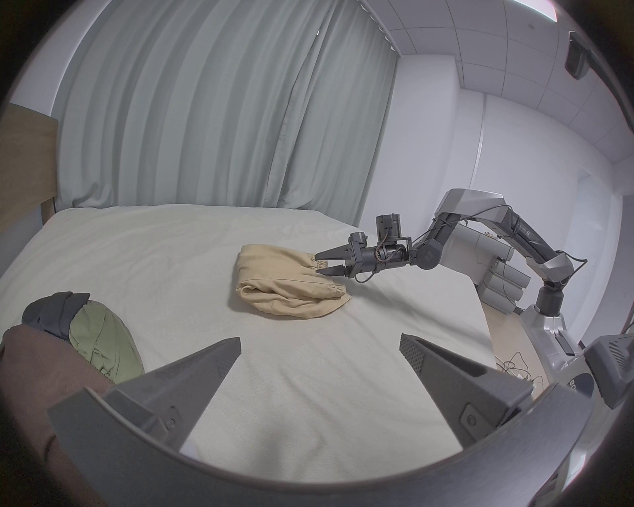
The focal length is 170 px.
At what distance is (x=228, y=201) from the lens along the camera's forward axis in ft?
3.483

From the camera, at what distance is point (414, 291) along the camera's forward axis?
50.3 centimetres

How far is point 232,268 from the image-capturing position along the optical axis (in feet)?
1.278

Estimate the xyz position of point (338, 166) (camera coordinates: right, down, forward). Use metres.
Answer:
(0.221, -0.896, 1.628)

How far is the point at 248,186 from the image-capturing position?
45.23 inches

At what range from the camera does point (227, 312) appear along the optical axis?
0.865 ft

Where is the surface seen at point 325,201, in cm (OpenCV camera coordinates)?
(9.3, -55.3, 177.5)

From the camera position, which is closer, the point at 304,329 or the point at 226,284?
the point at 304,329

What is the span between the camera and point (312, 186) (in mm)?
1523

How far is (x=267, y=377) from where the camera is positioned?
0.186m

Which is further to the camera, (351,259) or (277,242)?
(277,242)

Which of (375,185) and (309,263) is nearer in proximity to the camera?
(309,263)

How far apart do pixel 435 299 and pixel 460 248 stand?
225.6cm

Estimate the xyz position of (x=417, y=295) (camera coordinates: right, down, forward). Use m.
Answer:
(0.317, 0.131, 0.487)

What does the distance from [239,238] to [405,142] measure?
7.375ft

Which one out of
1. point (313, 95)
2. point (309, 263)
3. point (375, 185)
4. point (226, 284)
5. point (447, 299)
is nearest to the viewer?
point (226, 284)

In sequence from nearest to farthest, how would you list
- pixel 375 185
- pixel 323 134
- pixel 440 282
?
pixel 440 282 → pixel 323 134 → pixel 375 185

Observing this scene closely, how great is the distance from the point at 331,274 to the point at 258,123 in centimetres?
116.3

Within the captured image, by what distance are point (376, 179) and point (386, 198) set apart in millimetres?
289

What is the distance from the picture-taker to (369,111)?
153.1 centimetres

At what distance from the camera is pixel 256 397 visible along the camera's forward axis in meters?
0.158

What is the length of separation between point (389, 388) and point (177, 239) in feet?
2.086

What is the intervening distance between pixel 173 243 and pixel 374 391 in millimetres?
594
